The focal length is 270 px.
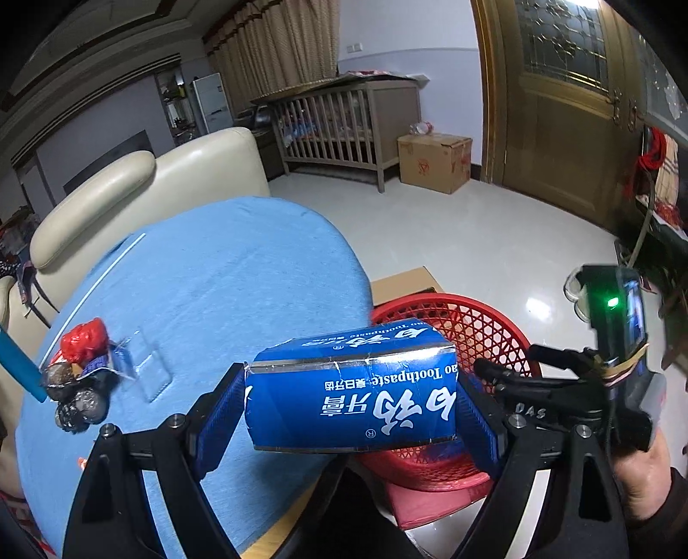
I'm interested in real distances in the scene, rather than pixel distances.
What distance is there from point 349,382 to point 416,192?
6.450 feet

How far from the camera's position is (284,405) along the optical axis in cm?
9.4

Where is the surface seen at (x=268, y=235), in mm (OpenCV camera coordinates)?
(-124, -99, 420)

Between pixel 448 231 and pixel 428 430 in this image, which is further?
pixel 448 231

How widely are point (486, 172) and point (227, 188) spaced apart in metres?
1.923

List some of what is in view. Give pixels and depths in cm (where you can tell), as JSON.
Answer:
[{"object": "red mesh basket", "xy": [486, 327]}, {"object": "cardboard box", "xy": [434, 161], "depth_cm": 161.6}, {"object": "blue-covered table", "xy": [224, 280], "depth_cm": 35.3}, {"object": "crib", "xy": [344, 125], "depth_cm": 166.3}, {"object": "blue bottle", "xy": [17, 366]}, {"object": "blue toothpaste box", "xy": [353, 396], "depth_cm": 9.1}]

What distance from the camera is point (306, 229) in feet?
1.345

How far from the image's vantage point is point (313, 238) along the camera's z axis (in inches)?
15.27

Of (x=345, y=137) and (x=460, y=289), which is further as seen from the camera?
(x=345, y=137)

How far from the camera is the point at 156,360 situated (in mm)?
264

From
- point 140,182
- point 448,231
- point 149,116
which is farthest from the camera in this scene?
point 149,116

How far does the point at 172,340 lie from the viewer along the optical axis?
0.931 feet

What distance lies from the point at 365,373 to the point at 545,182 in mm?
2240

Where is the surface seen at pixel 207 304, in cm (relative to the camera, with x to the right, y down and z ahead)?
(-18.1, 1.3, 32.1)

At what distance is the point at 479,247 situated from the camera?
1.274 m

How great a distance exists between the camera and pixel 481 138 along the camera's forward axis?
1594mm

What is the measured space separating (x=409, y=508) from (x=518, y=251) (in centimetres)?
138.6

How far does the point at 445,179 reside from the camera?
5.450ft
